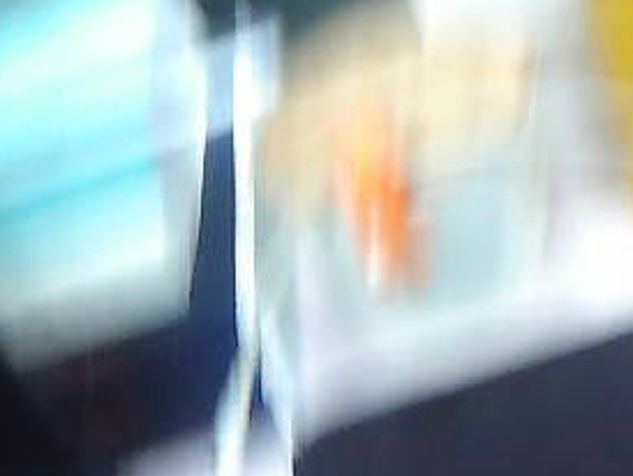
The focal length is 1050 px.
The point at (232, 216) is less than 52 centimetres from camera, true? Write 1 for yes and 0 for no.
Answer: 1
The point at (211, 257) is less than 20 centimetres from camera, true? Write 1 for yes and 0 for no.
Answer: 0
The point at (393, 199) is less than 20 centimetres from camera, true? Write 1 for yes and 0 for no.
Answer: 0
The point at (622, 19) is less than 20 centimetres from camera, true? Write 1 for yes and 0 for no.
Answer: 0
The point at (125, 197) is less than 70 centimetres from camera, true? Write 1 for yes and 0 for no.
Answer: 1
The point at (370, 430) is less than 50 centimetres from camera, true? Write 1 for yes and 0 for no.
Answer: 1
